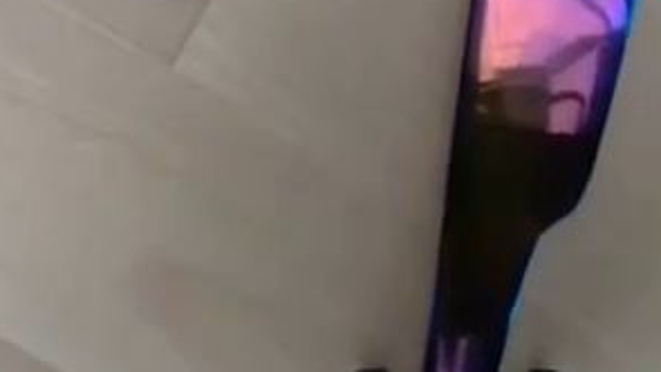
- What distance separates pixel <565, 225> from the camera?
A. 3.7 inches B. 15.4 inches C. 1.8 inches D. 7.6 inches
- A.
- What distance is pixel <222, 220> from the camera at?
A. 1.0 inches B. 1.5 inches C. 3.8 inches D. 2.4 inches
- C.
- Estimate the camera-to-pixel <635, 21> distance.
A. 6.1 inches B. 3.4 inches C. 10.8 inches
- B.
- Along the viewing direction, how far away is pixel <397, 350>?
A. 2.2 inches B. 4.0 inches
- B.
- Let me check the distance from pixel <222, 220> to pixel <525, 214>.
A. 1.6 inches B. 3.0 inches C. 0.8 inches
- A.
